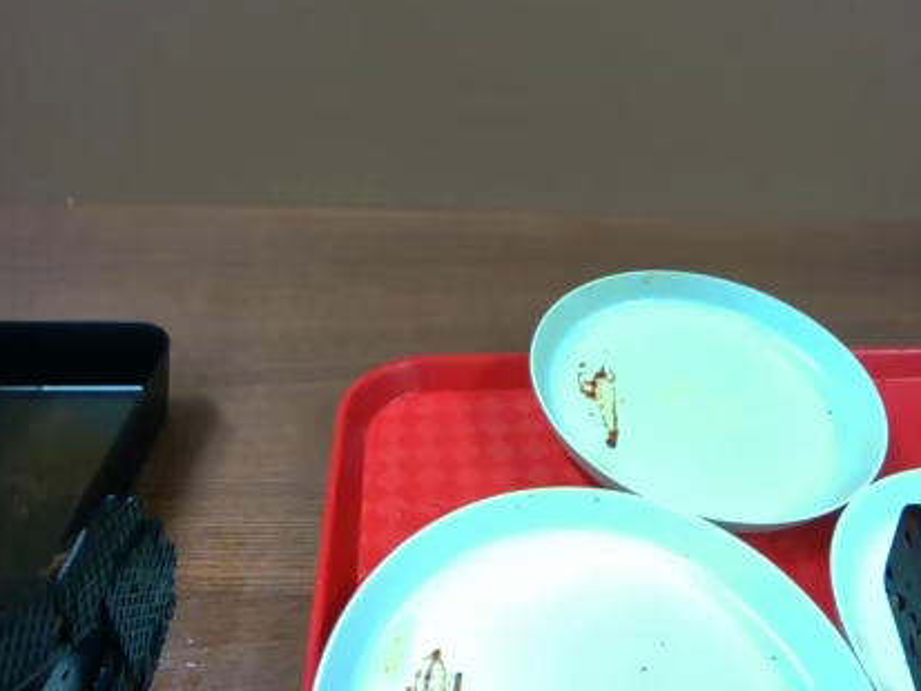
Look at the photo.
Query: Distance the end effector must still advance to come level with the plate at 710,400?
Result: approximately 25.9 centimeters
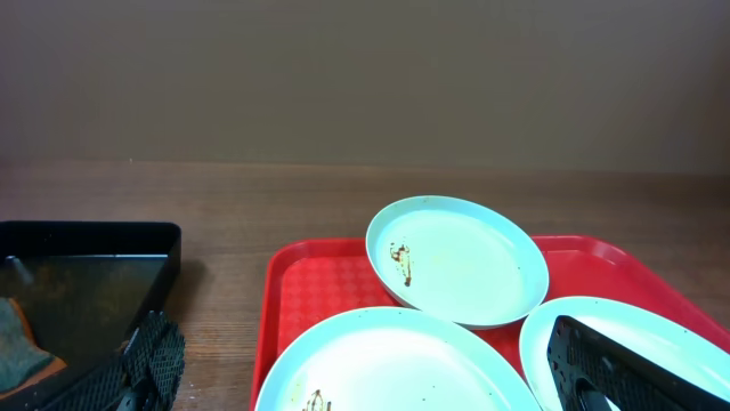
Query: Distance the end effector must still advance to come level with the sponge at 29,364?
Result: approximately 11.4 centimeters
